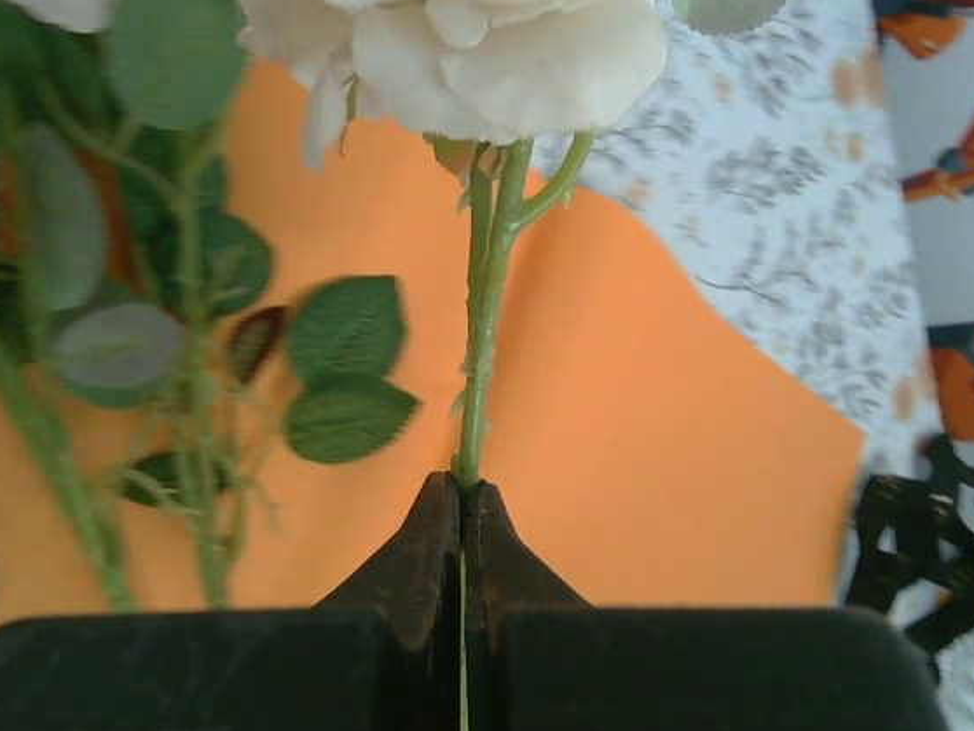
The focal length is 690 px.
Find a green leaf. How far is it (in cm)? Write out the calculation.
Position in the image: (346, 414)
Opposite edges: (285, 418), (407, 418)
Size in pixels = 407 - 285 = 122 px
Physical size: about 3.8 cm
Distance from the camera = focal length * physical size / size in pixels = 690 * 3.8 / 122 = 21.5 cm
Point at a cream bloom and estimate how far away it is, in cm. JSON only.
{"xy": [501, 65], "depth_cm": 8.7}
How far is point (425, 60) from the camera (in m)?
0.088
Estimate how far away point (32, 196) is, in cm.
15.0
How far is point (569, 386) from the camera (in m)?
0.282
